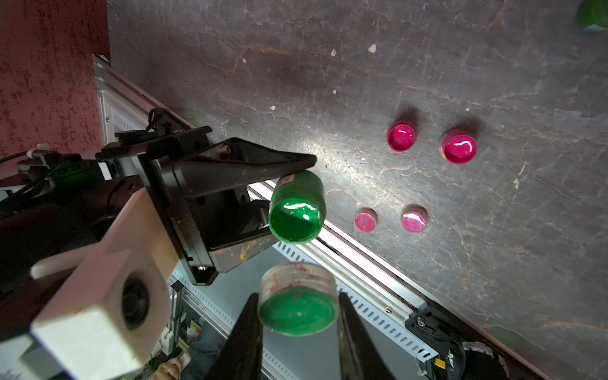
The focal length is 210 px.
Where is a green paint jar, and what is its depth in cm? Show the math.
Location: (296, 214)
Opposite edges: (269, 206), (325, 206)
Apparent size = 325 - 269 = 56 px
Physical size ≈ 3.0 cm
Distance = focal length * physical size / apparent size = 210 * 3.0 / 56 = 11.2 cm
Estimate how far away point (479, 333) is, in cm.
33.9
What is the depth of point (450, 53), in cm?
22.8
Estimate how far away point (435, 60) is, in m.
0.235
